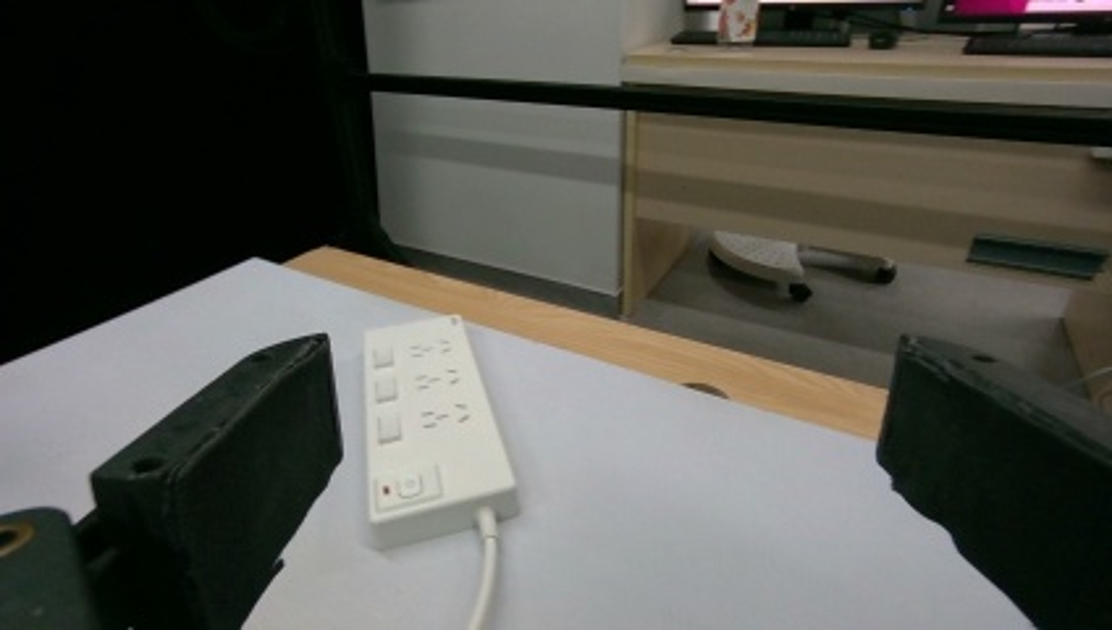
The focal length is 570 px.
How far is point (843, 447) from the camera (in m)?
0.386
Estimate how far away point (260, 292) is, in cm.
61.4
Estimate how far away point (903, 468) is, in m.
0.086
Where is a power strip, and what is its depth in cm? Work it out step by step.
Location: (439, 463)
Opposite edges: (367, 441), (490, 417)
Size in pixels = √((490 - 367)² + (441 - 417)²) = 125 px
Physical size ≈ 8.2 cm
Depth = focal length · physical size / size in pixels = 570 · 8.2 / 125 = 37.4 cm
